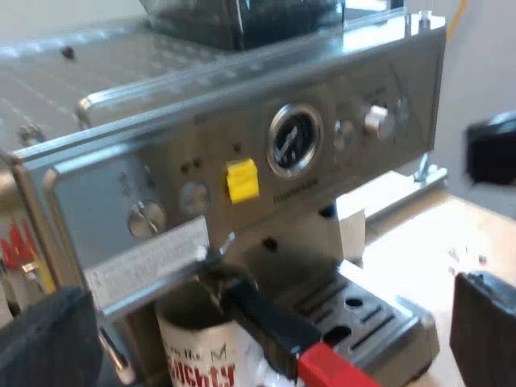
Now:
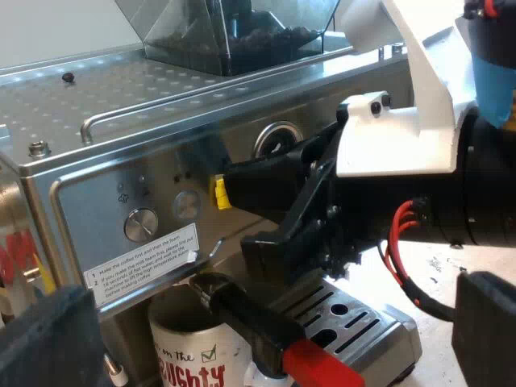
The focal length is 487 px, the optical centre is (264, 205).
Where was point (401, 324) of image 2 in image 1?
[419, 320]
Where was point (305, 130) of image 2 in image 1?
[324, 112]
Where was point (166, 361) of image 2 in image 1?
[174, 359]
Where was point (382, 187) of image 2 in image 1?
moved
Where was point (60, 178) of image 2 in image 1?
[55, 168]
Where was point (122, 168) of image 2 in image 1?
[125, 156]
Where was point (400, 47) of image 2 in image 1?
[428, 22]
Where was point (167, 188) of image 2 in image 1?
[174, 178]
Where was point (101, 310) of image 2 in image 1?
[103, 312]
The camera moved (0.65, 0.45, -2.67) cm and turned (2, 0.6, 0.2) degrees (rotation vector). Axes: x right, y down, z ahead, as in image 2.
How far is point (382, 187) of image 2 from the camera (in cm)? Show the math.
Match in image 1: it moved, so can't triangulate
Depth by eye ~ 24.1 cm
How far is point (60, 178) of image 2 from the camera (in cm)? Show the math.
Match in image 1: (55, 168)
Lens distortion: small
Without the rotation = (55, 168) rotated by (-2, -0.6, -0.2) degrees = (49, 186)
Disparity in x = 49 - 60 = -11 px
Pixels from centre = 49 - 264 = -215 px
Depth = (focal length * move right - pixels from centre * move ahead) / disparity = (487 * 0.65 - (-215) * (-2.67)) / (-11) = (316.55 - 574.05) / (-11) = -257.5 / (-11) = 23.4 cm
